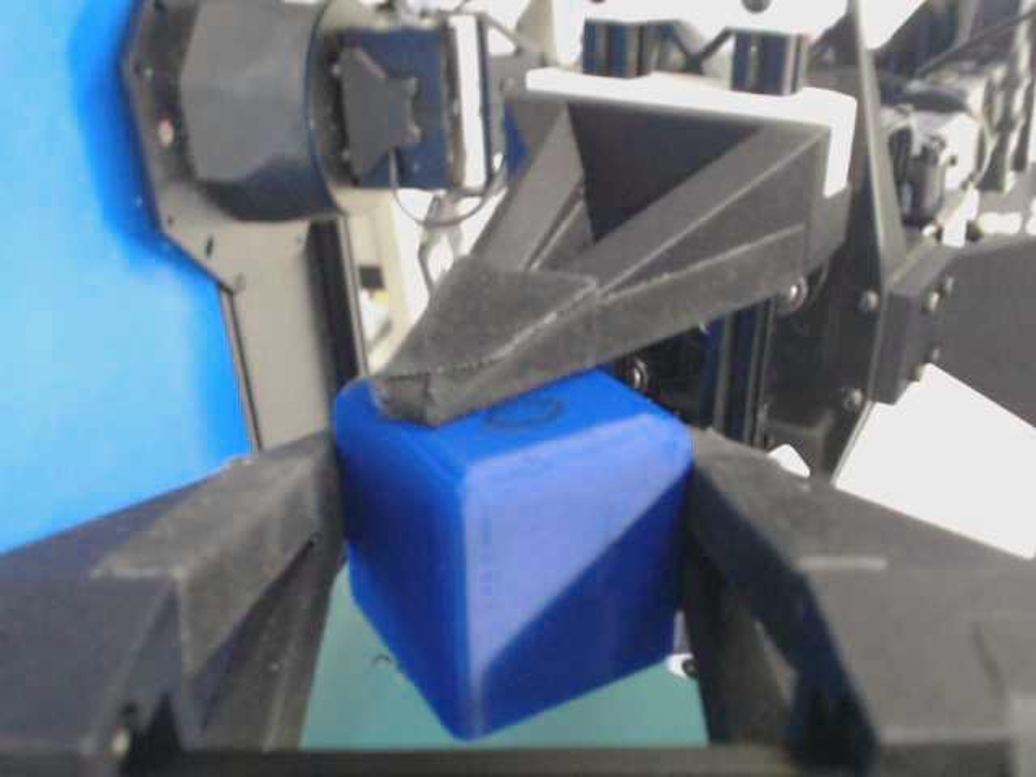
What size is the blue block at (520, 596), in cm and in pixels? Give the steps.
True size ≈ 4.0 cm
Edges: (512, 400), (526, 717)
Apparent size = √((526 − 512)² + (717 − 400)²) = 317 px
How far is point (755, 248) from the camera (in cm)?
16.8
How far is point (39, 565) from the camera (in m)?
0.093
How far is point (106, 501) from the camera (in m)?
0.542
